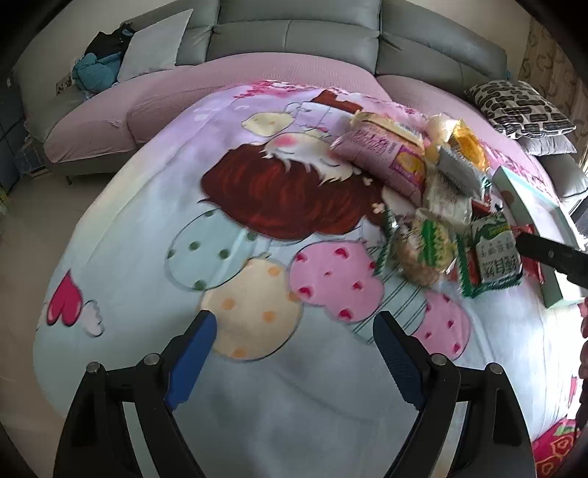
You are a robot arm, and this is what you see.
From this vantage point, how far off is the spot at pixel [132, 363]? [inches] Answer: 3.7 in.
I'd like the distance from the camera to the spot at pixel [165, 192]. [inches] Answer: 6.5 in.
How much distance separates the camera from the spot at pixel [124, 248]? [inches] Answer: 5.3 in.
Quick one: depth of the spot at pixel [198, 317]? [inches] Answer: 3.9 in.
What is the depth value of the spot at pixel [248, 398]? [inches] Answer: 3.8 in.
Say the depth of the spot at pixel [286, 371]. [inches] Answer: 4.2 in.
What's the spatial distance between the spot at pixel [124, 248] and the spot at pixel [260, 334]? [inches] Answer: 4.6 in.
